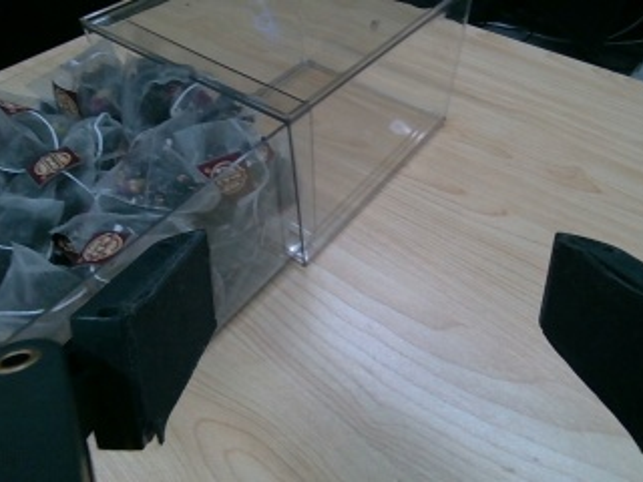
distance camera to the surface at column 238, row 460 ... 21 cm
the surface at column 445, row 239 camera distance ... 28 cm
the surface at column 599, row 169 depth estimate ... 32 cm
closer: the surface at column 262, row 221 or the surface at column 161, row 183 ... the surface at column 161, row 183
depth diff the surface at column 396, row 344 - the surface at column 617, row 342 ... 17 cm
